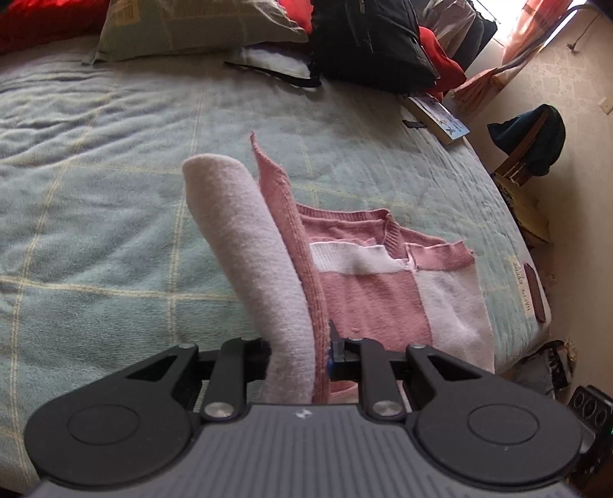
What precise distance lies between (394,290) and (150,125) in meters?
0.365

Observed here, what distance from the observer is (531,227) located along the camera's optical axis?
3.368 feet

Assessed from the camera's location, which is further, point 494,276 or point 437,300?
point 494,276

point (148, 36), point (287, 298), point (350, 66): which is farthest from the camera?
point (350, 66)

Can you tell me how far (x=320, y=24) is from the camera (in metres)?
0.489

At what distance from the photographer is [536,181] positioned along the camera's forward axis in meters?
1.244

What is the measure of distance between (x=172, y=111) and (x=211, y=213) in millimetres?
342

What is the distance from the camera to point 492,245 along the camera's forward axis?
507mm

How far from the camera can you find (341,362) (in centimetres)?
10.0

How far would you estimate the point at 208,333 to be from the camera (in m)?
0.220

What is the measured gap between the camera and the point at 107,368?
17.1 cm

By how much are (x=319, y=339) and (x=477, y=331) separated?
0.328 metres

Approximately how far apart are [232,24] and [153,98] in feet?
0.865

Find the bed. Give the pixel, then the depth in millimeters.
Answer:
[115,192], 244 millimeters

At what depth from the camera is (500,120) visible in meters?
1.469

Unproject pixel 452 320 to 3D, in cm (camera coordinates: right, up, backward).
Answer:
(18.4, -7.6, -31.4)

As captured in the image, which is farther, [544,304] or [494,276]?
[544,304]

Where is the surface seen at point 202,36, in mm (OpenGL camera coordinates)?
(-201, 442, -416)
